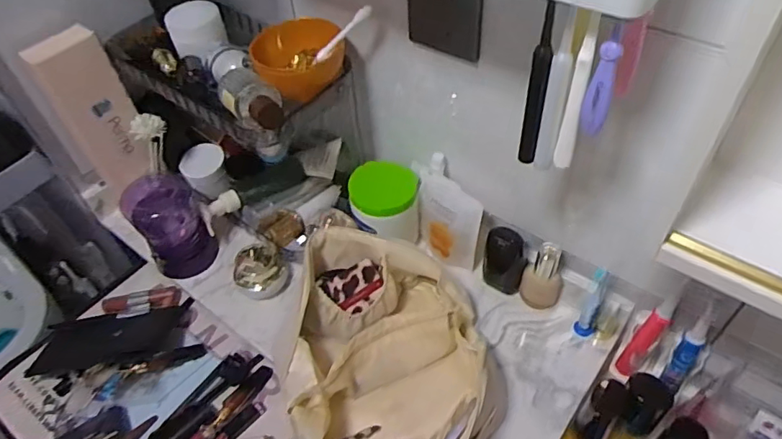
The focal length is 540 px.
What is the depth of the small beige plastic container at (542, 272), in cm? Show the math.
Edge pixels: (553, 243), (534, 308)
Actual span ≈ 8.6 cm
Span in pixels = √((553 - 534)² + (308 - 243)²) = 68 px
Distance = focal length × actual span / span in pixels = 540 × 8.6 / 68 = 68.3 cm
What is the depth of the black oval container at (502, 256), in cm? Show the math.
Edge pixels: (504, 226), (505, 294)
Actual span ≈ 8.7 cm
Span in pixels = √((505 - 504)² + (294 - 226)²) = 68 px
Distance = focal length × actual span / span in pixels = 540 × 8.7 / 68 = 69.1 cm
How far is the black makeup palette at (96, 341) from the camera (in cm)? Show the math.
Edge pixels: (26, 376), (185, 310)
Actual span ≈ 23.3 cm
Span in pixels = √((185 - 26)² + (376 - 310)²) = 172 px
Distance = focal length × actual span / span in pixels = 540 × 23.3 / 172 = 73.2 cm
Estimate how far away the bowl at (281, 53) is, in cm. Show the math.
Edge pixels: (249, 54), (345, 54)
Actual span ≈ 11.2 cm
Span in pixels = 345 - 249 = 96 px
Distance = focal length × actual span / span in pixels = 540 × 11.2 / 96 = 63.0 cm
